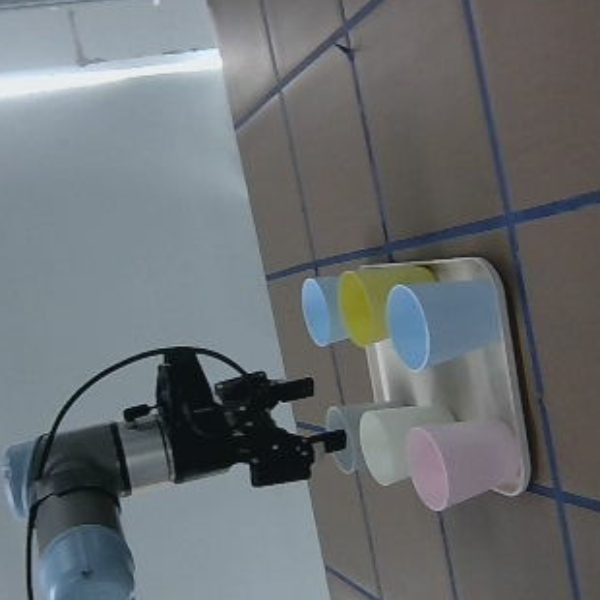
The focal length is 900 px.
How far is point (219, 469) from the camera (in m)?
0.84
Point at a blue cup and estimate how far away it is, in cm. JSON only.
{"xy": [440, 322], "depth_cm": 75.3}
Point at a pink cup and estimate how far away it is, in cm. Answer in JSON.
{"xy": [457, 459], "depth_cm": 77.7}
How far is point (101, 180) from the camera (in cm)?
254.1
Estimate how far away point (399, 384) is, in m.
1.03
